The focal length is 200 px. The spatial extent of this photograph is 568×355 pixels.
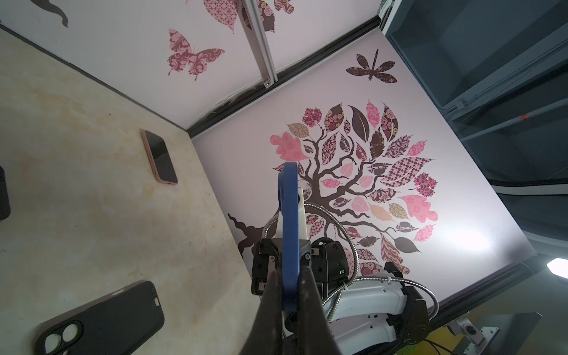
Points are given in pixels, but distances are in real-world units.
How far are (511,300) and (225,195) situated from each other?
3.602 ft

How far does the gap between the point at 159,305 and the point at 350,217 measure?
0.635m

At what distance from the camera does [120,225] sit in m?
0.346

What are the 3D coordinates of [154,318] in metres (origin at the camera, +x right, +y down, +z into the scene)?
(-0.215, 0.225, 0.319)

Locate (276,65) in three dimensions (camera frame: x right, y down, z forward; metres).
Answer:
(-0.046, -0.400, 0.821)

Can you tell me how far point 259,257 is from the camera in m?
0.277

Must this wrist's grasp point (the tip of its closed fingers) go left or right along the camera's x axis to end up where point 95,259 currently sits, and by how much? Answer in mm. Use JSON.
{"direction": "left", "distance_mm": 276}

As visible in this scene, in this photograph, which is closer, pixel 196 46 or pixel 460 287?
pixel 196 46

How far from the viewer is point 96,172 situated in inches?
13.90

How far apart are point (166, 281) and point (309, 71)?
85.6cm

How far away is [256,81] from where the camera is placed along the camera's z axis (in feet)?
2.825

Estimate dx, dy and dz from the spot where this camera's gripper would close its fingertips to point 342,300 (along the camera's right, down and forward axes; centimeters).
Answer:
(9.9, 16.8, 26.1)

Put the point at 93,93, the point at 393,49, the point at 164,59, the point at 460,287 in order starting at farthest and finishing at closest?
the point at 393,49, the point at 460,287, the point at 164,59, the point at 93,93

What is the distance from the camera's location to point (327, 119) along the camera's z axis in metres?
0.843

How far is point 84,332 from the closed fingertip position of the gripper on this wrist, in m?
0.309

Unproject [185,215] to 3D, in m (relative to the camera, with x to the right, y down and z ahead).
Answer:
(-0.275, 0.115, 0.531)

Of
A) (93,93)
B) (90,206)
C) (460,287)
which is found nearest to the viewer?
(90,206)

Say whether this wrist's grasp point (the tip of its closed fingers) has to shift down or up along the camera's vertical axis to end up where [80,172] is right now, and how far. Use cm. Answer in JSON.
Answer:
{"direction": "up", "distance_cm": 4.6}

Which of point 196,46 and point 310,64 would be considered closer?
point 196,46

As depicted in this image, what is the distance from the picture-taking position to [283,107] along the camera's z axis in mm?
870

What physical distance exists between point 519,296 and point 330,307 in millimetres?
834

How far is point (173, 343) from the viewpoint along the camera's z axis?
33.4 centimetres

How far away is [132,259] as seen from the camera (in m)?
0.338

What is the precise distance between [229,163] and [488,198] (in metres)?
1.006

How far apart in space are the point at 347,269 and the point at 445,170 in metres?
0.682

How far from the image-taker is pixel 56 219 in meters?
0.267

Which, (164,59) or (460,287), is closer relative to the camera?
(164,59)
